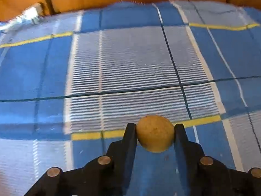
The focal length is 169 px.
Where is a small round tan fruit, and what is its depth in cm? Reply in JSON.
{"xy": [155, 133], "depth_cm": 10.1}
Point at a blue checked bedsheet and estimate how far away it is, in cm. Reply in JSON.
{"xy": [156, 62], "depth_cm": 21.3}
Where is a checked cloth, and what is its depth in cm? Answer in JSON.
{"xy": [128, 68], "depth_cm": 20.5}
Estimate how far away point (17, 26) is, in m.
0.231
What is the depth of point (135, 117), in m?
0.173
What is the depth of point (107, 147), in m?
0.153
